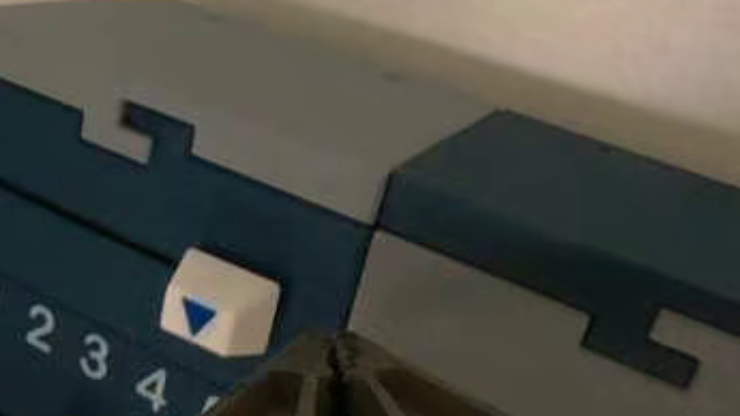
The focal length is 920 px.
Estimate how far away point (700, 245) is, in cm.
15.1
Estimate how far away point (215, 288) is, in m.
0.160
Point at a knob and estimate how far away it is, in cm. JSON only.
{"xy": [219, 305], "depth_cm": 15.7}
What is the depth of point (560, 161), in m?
0.182
